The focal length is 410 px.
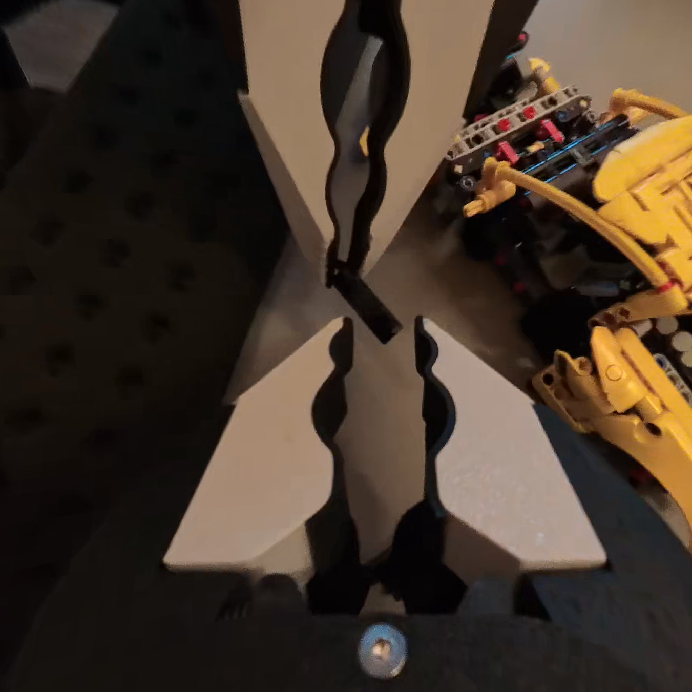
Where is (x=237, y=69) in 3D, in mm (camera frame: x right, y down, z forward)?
(-25, -66, 107)

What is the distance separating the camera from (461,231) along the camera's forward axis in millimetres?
202

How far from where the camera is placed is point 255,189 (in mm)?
177

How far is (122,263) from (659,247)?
0.193 m

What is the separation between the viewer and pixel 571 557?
58mm

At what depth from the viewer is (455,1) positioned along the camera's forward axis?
10.5 cm

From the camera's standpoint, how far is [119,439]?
0.482 feet

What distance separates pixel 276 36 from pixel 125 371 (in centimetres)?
11.3

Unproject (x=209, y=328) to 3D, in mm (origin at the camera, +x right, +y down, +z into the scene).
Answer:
(-50, -6, 163)

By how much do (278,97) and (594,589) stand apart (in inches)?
4.91

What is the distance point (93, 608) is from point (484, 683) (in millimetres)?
53

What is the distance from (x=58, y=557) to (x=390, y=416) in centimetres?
12.0

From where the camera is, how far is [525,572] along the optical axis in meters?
0.058

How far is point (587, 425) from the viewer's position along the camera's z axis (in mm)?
159

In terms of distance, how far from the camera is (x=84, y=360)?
6.00 inches

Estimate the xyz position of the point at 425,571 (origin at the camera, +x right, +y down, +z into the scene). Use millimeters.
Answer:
(32, 89, 155)

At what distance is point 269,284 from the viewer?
0.614 feet
